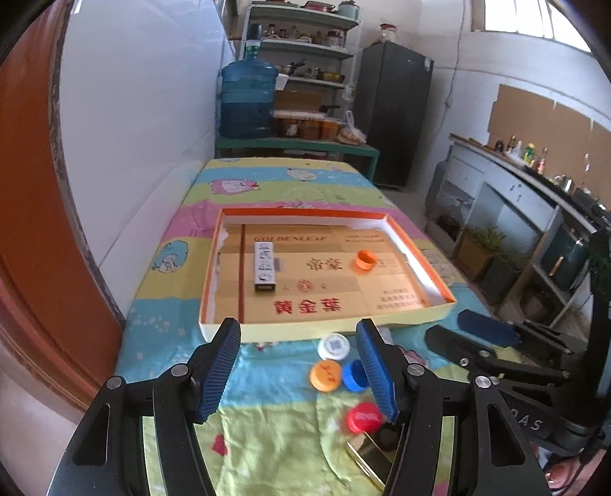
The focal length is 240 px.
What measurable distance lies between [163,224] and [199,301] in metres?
0.191

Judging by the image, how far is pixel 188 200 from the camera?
457mm

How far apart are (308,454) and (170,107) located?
0.527m

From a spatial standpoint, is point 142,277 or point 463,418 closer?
point 463,418

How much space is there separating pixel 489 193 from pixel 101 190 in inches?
65.24

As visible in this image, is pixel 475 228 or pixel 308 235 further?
pixel 475 228

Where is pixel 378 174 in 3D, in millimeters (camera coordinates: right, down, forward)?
(714, -726, 2205)

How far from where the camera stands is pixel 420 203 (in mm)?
2144

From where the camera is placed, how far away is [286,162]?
74.8cm

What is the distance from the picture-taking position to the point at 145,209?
10.97 inches

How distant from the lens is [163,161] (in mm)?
339

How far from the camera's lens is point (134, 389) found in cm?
5.8

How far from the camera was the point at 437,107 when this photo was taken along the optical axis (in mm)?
1828

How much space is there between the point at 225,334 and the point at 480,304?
389 millimetres

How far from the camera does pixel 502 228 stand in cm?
122.4

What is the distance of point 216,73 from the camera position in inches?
29.24

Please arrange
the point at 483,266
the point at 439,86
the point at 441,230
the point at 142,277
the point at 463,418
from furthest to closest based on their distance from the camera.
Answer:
the point at 439,86
the point at 441,230
the point at 483,266
the point at 142,277
the point at 463,418

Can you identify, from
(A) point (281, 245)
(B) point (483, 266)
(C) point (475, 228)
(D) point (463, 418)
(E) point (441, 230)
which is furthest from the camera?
(E) point (441, 230)

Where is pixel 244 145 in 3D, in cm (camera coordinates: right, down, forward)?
(-27.5, -46.9, 99.4)

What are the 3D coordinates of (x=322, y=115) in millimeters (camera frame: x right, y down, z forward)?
(89, -665, 1069)

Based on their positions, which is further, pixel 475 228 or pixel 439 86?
pixel 439 86

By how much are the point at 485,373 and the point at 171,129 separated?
0.532m

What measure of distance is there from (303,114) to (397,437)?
122.3 cm
